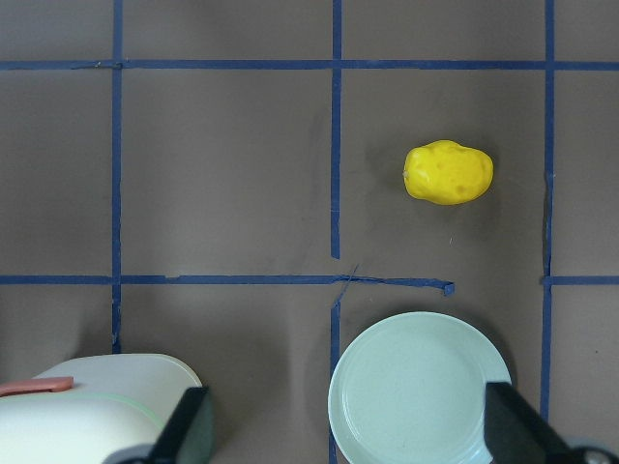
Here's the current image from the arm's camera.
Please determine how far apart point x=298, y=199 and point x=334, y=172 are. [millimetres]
49 millimetres.
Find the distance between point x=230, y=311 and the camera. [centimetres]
49.7 centimetres.
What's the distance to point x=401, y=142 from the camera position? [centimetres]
49.1 centimetres.
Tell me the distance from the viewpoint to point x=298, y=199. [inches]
19.4 inches.
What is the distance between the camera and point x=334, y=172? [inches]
19.4 inches.
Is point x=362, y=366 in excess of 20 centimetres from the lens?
Yes.
